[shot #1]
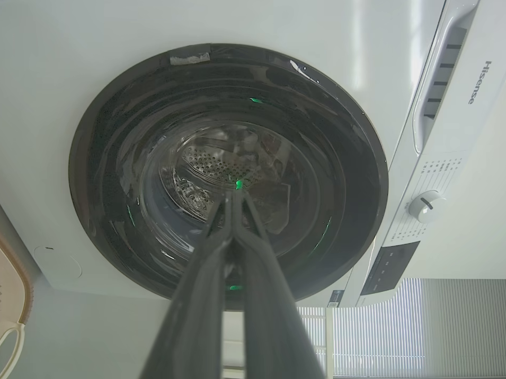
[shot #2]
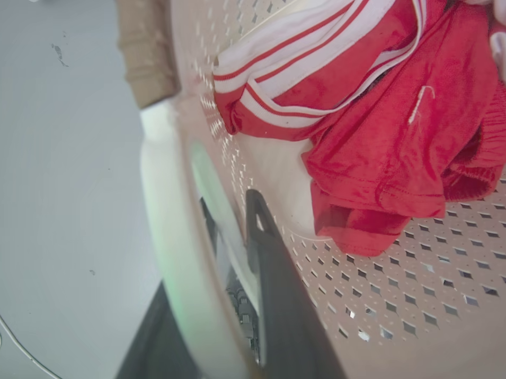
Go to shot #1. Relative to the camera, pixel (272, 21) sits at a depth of 11.8 in.
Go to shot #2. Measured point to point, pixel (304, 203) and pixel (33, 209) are 20.7 in apart.
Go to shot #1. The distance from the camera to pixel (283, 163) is 16.6 in.
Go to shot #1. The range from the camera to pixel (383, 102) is 13.6 in.
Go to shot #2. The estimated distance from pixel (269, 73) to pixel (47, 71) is 17.8 in.
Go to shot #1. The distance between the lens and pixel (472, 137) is 15.7 in.
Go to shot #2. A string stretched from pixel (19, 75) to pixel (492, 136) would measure 25.7 in.
